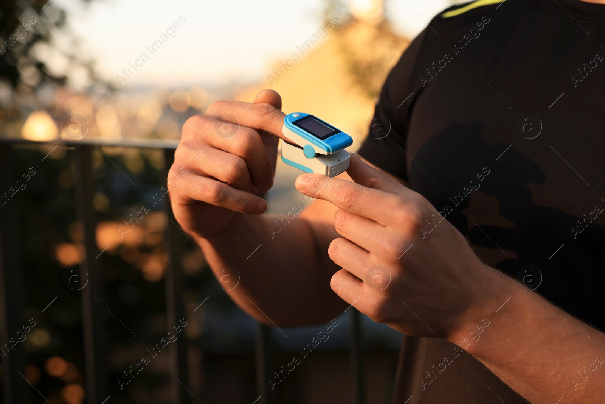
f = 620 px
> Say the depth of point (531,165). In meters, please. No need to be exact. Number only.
0.50
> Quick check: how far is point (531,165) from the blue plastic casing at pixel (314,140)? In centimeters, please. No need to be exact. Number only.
19
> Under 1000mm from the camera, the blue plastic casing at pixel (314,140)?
Yes.
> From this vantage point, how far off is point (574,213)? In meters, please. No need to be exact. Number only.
0.48
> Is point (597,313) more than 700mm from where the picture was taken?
No.
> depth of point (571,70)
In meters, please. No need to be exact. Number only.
0.51
